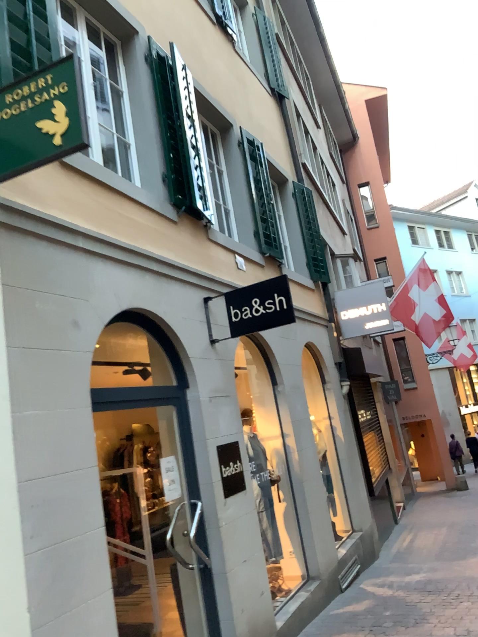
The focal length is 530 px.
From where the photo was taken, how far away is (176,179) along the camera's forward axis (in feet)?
15.3

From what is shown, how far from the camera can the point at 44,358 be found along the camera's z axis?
9.12 feet

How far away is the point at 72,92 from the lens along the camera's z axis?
2.40 m

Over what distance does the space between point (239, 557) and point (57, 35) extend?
3.83 m

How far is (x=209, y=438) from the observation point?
13.8ft

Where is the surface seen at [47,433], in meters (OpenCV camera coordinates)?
(-0.95, 0.61, 2.67)

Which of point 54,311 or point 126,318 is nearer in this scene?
point 54,311

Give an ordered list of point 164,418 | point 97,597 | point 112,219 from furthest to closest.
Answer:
point 164,418
point 112,219
point 97,597

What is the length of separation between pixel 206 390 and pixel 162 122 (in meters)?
2.41

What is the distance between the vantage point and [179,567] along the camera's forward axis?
4.20 metres

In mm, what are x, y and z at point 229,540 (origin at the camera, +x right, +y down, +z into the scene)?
(-67, 1741, 4062)

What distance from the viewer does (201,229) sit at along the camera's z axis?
487 cm

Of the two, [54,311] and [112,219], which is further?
[112,219]

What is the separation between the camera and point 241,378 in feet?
16.2

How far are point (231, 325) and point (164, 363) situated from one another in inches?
26.0

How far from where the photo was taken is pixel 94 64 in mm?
4465

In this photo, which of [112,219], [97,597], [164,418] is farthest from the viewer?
[164,418]

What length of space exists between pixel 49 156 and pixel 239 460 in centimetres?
293

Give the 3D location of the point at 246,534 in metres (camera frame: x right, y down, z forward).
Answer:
(0.07, 1.74, 4.15)

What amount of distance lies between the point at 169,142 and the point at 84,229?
1774mm

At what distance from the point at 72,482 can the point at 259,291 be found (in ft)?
7.79

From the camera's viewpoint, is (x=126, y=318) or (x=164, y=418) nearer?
(x=126, y=318)

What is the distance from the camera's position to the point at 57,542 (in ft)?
8.43
